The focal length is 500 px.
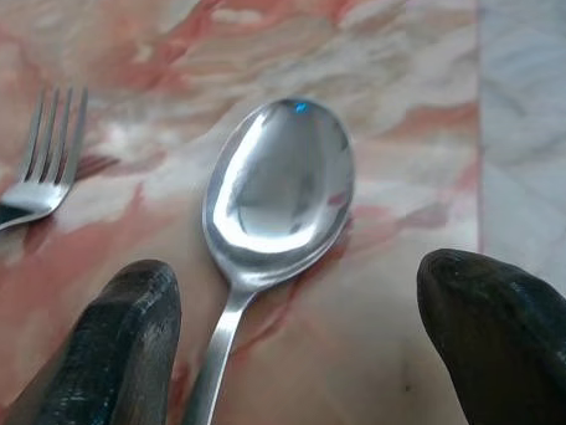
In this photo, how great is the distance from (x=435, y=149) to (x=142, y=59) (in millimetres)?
126

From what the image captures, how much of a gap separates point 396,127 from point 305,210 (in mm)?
55

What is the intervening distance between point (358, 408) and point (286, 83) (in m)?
0.12

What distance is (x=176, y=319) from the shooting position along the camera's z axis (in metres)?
0.10

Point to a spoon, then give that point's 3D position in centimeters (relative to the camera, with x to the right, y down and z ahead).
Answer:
(282, 189), at (0.0, -0.6, 12.9)

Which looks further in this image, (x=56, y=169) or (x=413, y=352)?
(x=56, y=169)

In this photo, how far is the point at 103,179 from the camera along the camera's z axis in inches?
6.39

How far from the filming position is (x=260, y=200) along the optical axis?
0.423 feet

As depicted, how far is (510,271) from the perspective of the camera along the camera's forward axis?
82mm

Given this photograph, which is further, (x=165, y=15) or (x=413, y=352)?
(x=165, y=15)

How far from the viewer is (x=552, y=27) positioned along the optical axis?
0.639 feet

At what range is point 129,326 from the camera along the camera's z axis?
2.71 inches

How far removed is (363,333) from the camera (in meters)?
0.12

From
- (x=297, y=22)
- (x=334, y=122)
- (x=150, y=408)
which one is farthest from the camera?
(x=297, y=22)

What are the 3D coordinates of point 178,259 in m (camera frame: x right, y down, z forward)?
(-0.029, 0.013, 0.136)

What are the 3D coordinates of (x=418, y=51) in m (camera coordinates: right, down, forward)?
(0.049, -0.058, 0.189)

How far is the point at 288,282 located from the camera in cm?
12.9

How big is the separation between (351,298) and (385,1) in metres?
0.14
